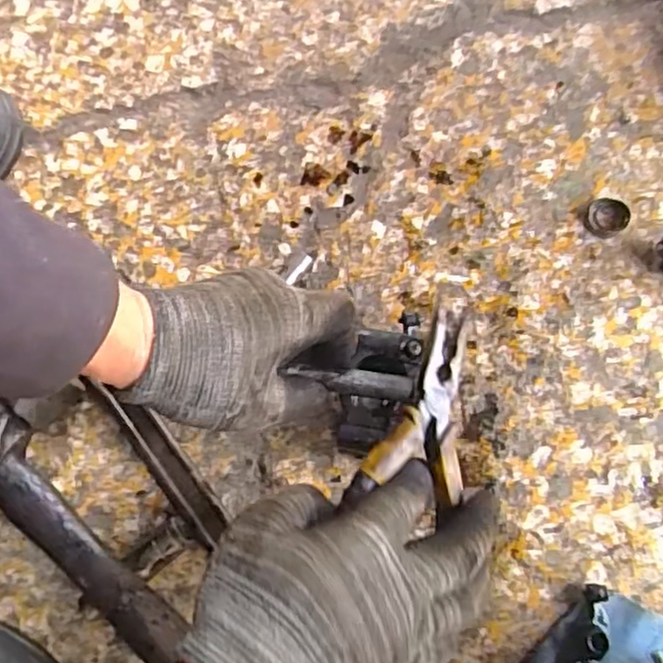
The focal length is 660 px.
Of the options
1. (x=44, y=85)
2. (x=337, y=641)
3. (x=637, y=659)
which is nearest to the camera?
(x=337, y=641)

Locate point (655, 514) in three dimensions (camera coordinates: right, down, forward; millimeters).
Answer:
(208, 117, 426)

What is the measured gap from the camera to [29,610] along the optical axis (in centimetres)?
42.7

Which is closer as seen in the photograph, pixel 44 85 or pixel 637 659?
pixel 637 659

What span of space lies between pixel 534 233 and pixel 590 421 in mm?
135

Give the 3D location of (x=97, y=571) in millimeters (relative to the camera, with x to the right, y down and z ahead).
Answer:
(-138, 142, 392)

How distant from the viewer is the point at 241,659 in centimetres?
25.3

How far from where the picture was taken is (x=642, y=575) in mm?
419

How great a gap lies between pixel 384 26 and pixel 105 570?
0.431 metres

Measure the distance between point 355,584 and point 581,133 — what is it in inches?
14.72

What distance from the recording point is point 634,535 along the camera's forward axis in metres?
0.424

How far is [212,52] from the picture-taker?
1.666ft

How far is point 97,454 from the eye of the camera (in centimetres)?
44.6

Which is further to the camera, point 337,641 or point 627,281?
point 627,281

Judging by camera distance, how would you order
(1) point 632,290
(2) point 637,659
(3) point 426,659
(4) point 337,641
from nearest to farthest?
(4) point 337,641 < (3) point 426,659 < (2) point 637,659 < (1) point 632,290

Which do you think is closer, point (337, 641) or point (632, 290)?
point (337, 641)

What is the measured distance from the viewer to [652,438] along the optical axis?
1.433ft

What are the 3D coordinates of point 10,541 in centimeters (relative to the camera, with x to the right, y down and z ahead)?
(-21.2, 13.8, 43.7)

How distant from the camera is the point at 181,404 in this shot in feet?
0.998

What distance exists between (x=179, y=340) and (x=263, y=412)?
0.053 meters

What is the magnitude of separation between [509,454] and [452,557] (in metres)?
0.157

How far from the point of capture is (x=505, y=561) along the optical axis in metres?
0.424

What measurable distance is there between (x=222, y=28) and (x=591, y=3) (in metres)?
0.285
